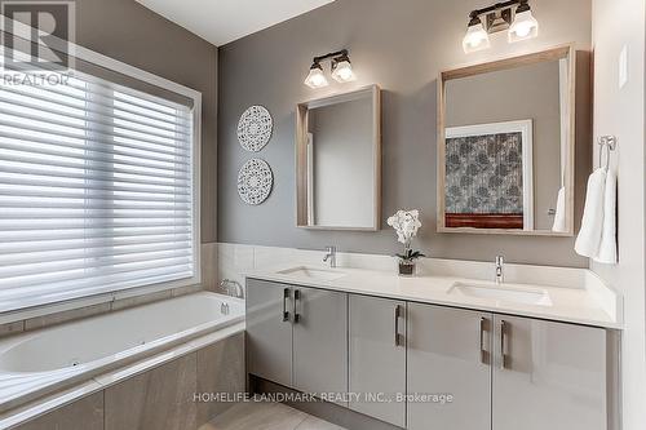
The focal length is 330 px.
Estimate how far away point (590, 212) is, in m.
1.34
